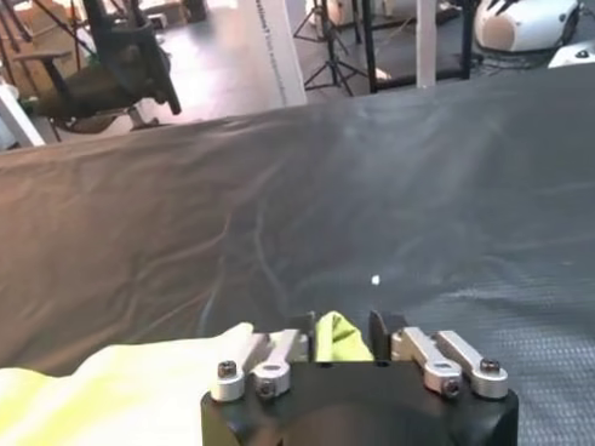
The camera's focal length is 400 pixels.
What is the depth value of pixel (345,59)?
2.69 m

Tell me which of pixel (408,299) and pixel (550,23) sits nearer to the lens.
Pixel (408,299)

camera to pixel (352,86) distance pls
2.25 m

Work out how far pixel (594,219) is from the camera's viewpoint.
0.25 m

